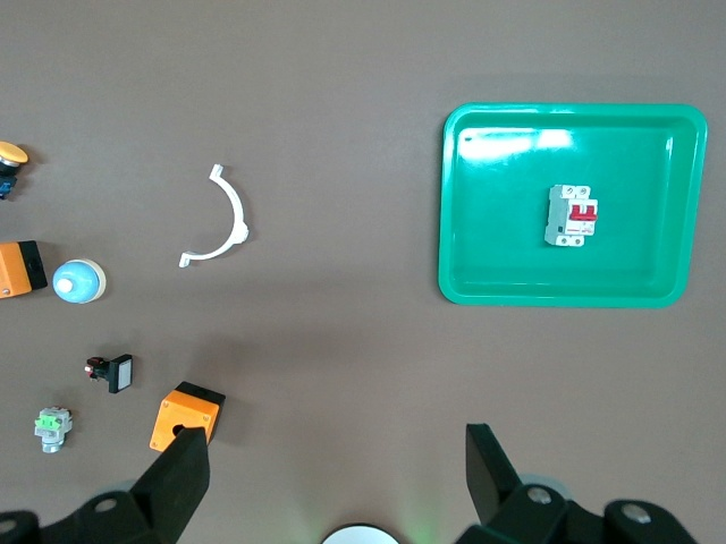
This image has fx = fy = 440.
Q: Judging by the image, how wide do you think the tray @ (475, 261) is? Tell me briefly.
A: The physical width of the tray @ (475, 261) comes out to 33.3 cm.
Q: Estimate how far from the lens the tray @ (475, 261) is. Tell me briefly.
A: The tray @ (475, 261) appears at a camera distance of 61.3 cm.
